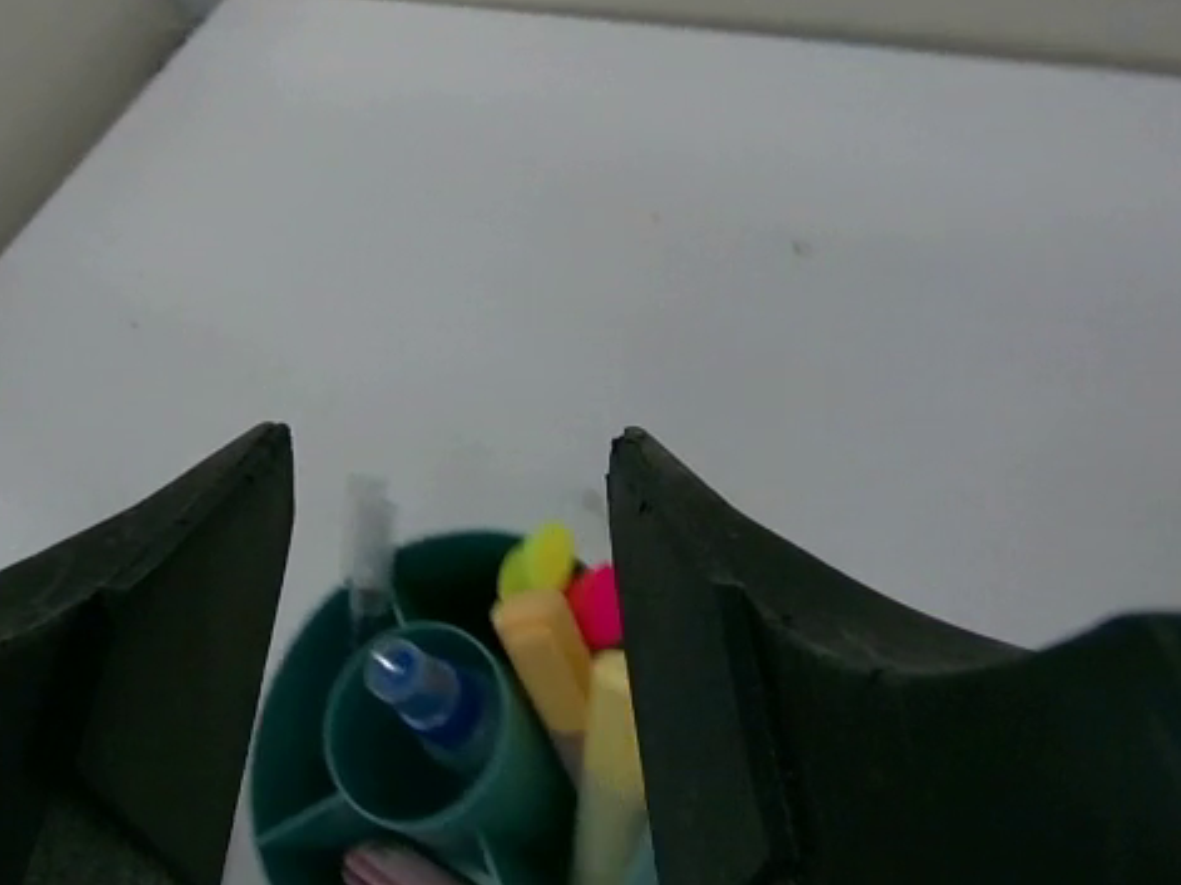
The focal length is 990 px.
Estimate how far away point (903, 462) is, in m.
0.416
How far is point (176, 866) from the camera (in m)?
0.097
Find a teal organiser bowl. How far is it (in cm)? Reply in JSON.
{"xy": [500, 828], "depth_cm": 30.9}
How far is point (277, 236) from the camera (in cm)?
65.1
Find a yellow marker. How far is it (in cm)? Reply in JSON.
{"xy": [532, 623], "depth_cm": 29.8}
